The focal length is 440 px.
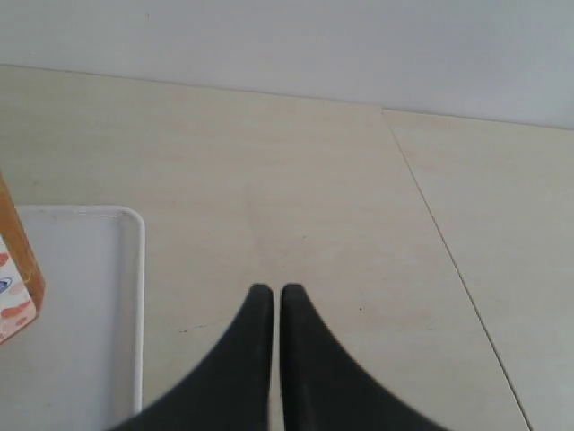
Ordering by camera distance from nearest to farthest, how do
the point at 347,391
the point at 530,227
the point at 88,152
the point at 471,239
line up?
the point at 347,391 → the point at 88,152 → the point at 471,239 → the point at 530,227

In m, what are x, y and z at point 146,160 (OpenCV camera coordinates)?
(-0.178, -0.048, 0.570)

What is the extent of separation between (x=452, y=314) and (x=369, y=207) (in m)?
0.169

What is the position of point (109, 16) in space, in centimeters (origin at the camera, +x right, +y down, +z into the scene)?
(-23.7, -24.4, 60.3)

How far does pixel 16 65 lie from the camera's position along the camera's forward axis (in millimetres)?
640

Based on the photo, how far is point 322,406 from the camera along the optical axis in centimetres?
6.5

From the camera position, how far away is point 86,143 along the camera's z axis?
1.857 ft

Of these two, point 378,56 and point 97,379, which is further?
point 378,56

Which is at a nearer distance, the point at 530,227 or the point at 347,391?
the point at 347,391

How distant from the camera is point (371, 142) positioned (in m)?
0.707

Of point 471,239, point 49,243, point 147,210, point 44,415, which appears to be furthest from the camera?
point 471,239

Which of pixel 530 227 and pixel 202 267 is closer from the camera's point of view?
pixel 202 267

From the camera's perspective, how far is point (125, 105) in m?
0.634

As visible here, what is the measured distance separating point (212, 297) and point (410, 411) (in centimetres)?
40.8

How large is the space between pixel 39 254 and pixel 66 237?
30 mm

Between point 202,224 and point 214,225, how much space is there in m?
0.015

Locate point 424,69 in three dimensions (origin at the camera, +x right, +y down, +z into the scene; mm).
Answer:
(231, -211, 736)

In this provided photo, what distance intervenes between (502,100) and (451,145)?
6.14 inches

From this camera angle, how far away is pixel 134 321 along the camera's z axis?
41.6 cm

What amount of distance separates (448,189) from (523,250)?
130 millimetres

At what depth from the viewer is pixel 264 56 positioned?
2.222 ft

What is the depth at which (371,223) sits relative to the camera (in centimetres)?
58.1

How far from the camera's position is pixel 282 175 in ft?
1.988
